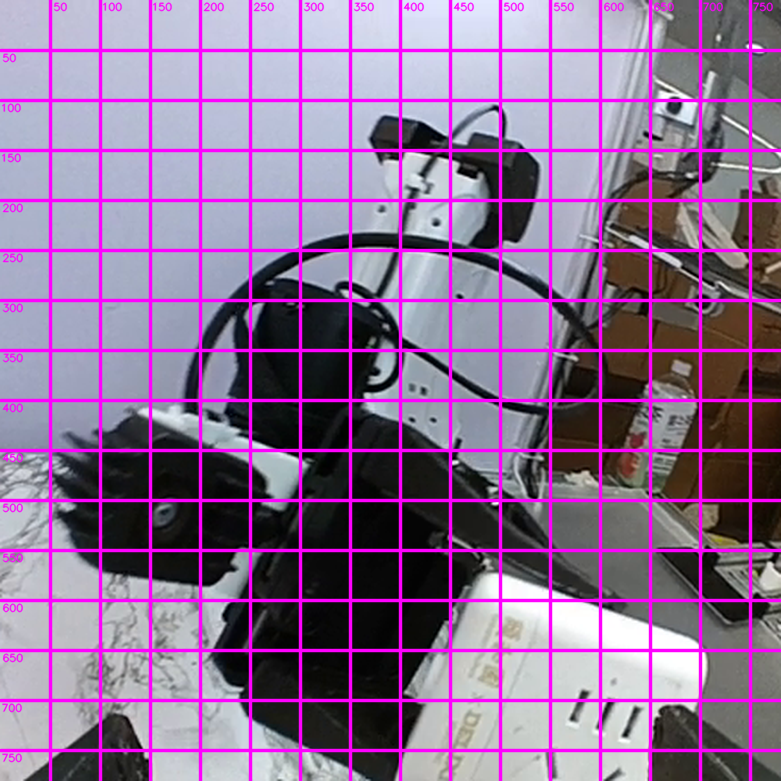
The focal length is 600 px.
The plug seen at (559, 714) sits 4.2 cm from the gripper's fingertips.
